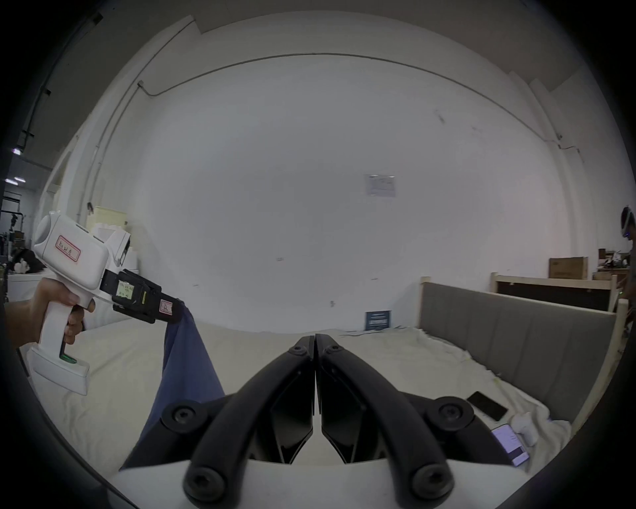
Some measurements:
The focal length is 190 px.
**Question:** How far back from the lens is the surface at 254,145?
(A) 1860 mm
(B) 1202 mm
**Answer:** B

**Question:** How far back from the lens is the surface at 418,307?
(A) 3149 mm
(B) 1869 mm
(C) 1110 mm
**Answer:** C

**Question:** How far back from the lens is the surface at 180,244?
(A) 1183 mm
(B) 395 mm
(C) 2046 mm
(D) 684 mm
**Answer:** A

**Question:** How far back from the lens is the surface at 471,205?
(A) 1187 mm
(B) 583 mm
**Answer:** A

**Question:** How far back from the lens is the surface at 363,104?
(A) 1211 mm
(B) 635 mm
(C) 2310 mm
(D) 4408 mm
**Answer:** A

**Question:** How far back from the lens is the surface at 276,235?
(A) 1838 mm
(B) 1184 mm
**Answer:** B

